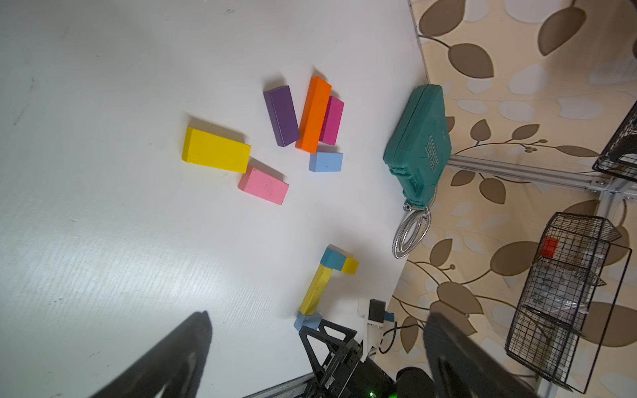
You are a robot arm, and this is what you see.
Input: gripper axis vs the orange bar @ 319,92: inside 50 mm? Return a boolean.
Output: False
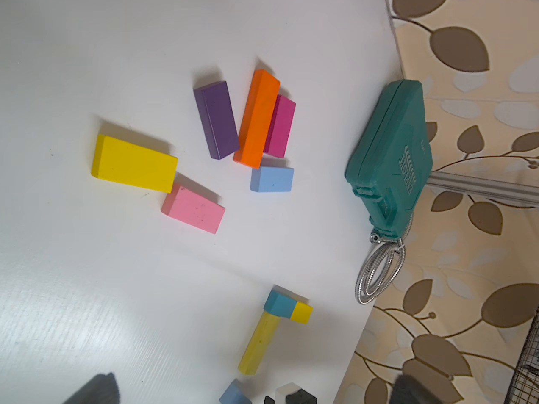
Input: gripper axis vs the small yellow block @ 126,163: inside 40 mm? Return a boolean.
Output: False
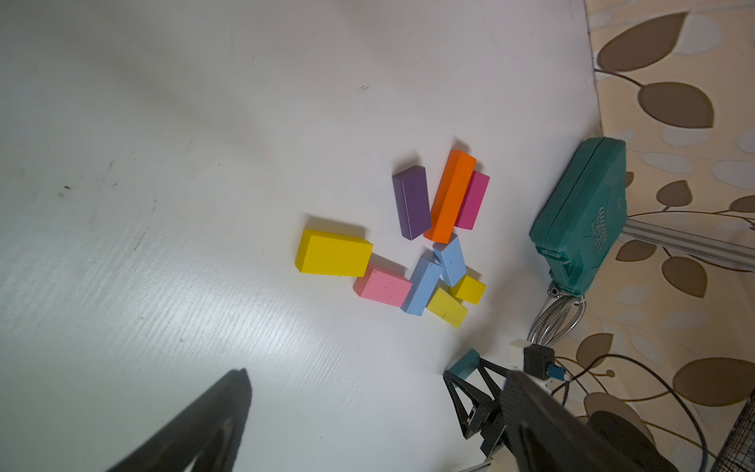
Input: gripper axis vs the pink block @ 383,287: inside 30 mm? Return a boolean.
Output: False
